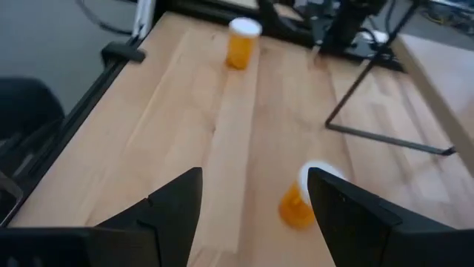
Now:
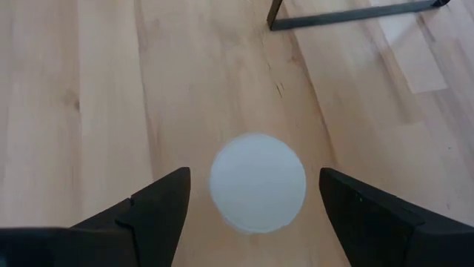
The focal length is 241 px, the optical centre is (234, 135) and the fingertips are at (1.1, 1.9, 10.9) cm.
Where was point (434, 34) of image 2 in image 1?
[443, 168]
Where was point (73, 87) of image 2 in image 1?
[213, 121]
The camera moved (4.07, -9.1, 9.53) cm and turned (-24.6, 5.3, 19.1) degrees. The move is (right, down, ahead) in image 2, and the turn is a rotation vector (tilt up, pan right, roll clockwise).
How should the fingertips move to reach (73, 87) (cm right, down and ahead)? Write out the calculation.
Match in image 1: (213, 121)
Lens distortion: small
With the camera's turn undone = (213, 121) rotated by (24.6, -5.3, -19.1) degrees = (164, 22)
Disparity in x = 164 - 73 = 91 px
Pixels from centre = 164 - 234 = -70 px
Depth = (focal length * move right - pixels from centre * move ahead) / disparity = (241 * 4.07 - (-70) * 9.53) / 91 = (980.87 - (-667.1)) / 91 = 1647.97 / 91 = 18.1 cm
Right of the camera = (x - centre x) * depth / focal length = (73 - 234) * 18.1 / 241 = -12.1 cm
Down from the camera = (y - centre y) * depth / focal length = (87 - 135) * 18.1 / 241 = -3.6 cm
Offset = (right, down, depth) - fingertips = (-12.1, -3.6, 18.1) - (1.1, 1.9, 10.9) = (-13.2, -5.5, 7.2) cm
Between the fingers? no
